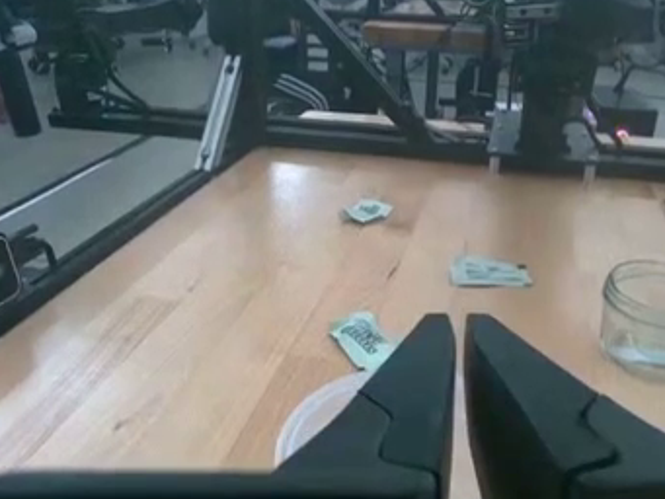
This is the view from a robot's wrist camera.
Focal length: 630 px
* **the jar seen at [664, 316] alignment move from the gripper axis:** 0.145 metres right; 0.111 metres down.
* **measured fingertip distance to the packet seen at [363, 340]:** 0.304 metres.
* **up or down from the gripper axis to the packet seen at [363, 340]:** Down.
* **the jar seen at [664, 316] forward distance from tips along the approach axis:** 0.231 metres.
